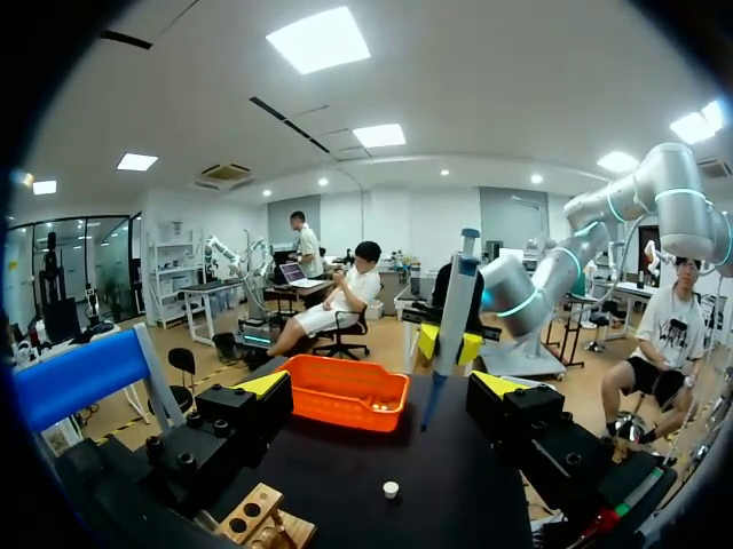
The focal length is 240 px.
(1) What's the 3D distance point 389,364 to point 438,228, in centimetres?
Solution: roughly 354.3 centimetres
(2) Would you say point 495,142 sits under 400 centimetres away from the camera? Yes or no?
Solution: yes
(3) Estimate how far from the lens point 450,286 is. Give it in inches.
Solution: I'd estimate 8.7 inches.
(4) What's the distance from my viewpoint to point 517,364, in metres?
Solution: Estimated at 1.870 metres.
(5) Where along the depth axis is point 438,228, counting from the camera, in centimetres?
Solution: I'd estimate 500.1 centimetres.
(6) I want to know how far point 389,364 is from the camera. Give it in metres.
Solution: Somewhere near 2.339 metres.
